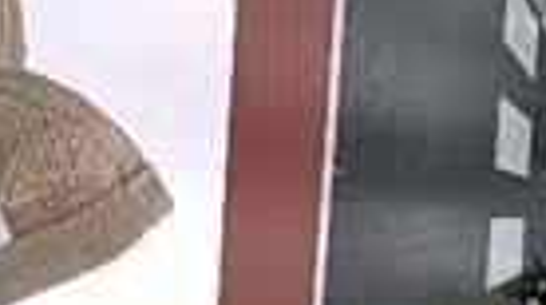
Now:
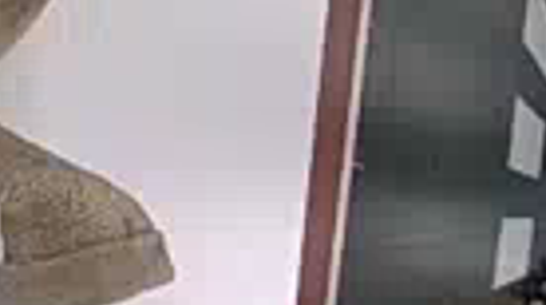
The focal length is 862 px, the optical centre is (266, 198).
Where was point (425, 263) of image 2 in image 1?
[414, 264]
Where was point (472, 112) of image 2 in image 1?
[457, 113]
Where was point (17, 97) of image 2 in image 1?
out of view
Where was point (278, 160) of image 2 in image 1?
[192, 148]
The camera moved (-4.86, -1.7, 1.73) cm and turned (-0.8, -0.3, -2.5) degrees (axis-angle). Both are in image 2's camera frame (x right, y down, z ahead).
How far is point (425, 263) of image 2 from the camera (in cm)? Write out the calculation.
In image 1: (414, 264)
Lens distortion: small
With the camera's turn undone = (414, 264) rotated by (0.8, 0.3, 2.5) degrees = (416, 258)
Parallax in x = 416 - 425 = -9 px, too small to triangulate
Depth by eye ≈ 446.2 cm
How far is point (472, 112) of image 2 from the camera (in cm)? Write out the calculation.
In image 1: (457, 113)
Lens distortion: small
With the camera's turn undone = (457, 113) rotated by (0.8, 0.3, 2.5) degrees = (466, 109)
Parallax in x = 466 - 472 = -6 px, too small to triangulate
Depth by eye ≈ 512.3 cm
